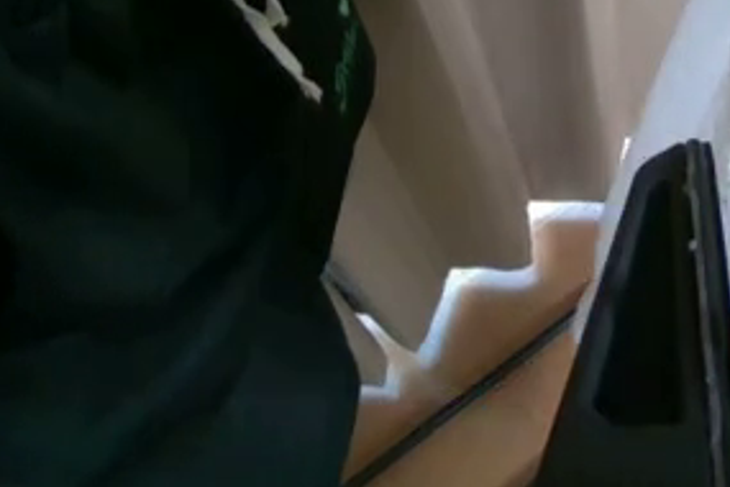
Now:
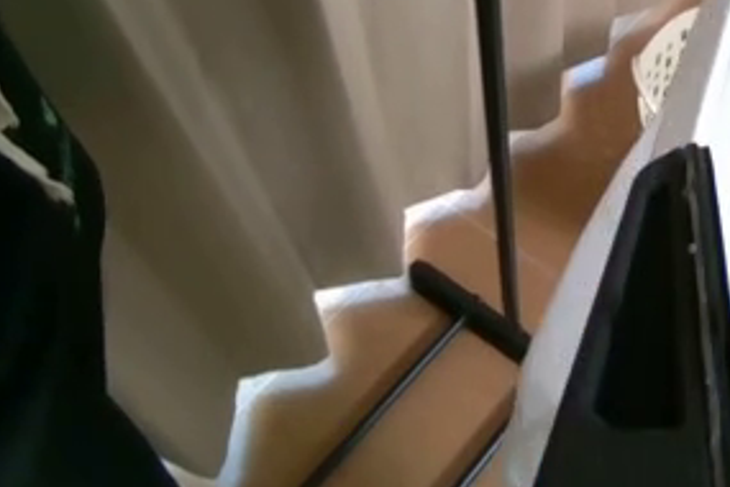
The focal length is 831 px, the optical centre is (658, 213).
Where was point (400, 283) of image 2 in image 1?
[602, 208]
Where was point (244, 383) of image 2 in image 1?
[453, 272]
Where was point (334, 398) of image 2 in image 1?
[528, 302]
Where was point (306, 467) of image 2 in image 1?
[493, 359]
